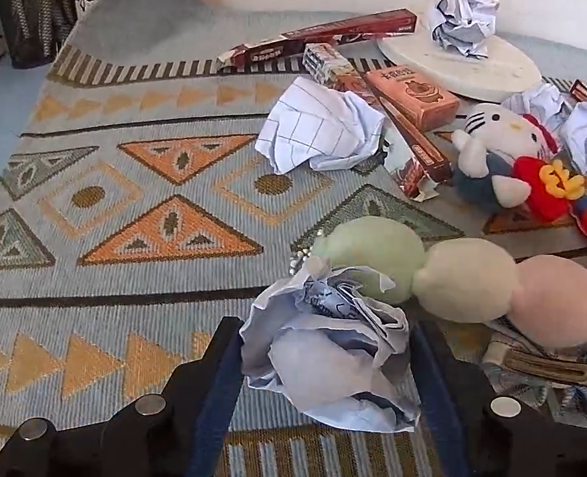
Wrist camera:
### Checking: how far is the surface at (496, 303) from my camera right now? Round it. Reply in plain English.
The surface at (496, 303) sits 13cm from the camera.

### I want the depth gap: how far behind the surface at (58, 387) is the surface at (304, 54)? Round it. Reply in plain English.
The extra depth of the surface at (304, 54) over the surface at (58, 387) is 16cm.

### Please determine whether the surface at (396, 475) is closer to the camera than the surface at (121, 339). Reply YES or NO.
YES

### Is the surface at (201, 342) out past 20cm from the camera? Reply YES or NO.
NO

